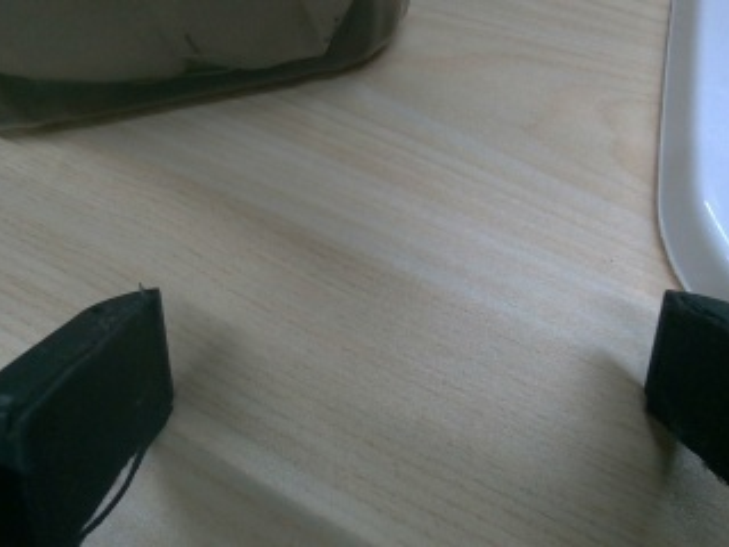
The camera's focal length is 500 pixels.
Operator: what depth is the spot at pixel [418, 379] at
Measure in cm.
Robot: About 9.8 centimetres.
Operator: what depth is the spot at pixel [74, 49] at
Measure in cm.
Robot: About 10.3 centimetres.
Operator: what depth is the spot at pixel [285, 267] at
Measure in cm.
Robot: About 10.9 centimetres.
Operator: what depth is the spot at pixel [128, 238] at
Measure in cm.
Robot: About 11.2 centimetres.
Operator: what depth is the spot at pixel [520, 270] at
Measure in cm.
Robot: About 10.9 centimetres.
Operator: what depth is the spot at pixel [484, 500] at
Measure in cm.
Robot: About 8.8 centimetres.
